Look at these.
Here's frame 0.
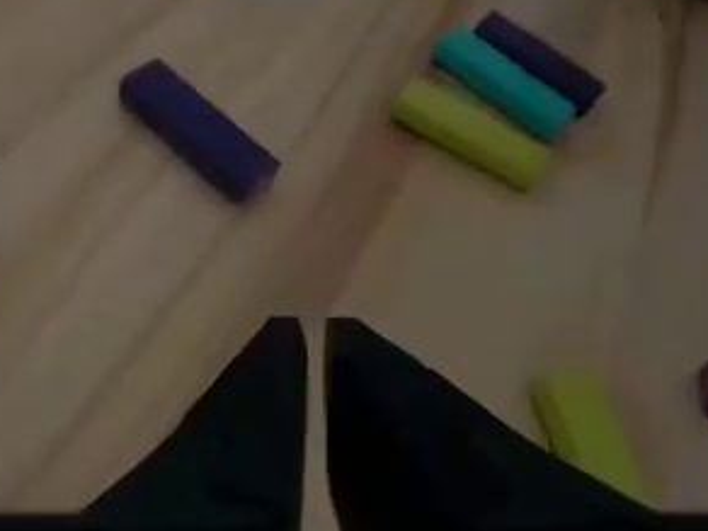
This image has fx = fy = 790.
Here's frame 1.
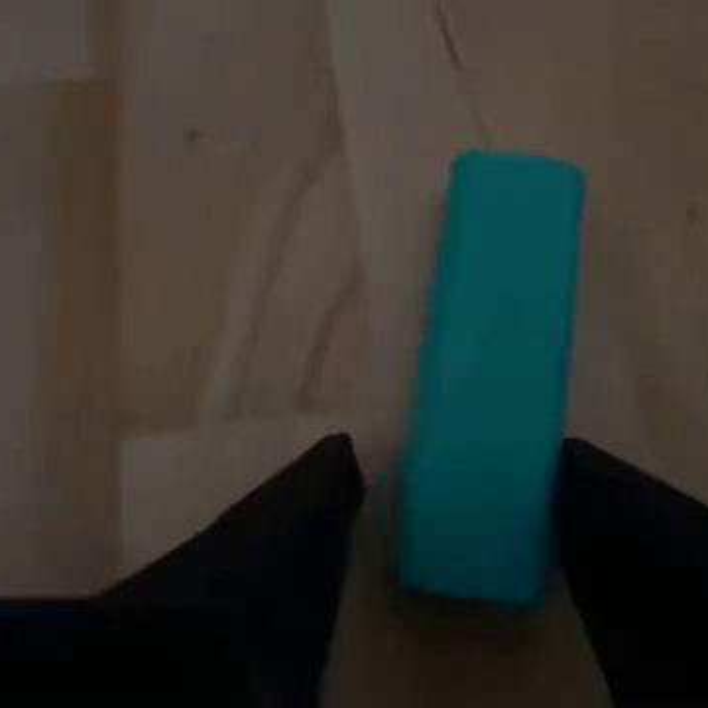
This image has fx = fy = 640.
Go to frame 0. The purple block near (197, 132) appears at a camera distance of thirty-three centimetres.
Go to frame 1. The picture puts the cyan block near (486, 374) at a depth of nine centimetres.
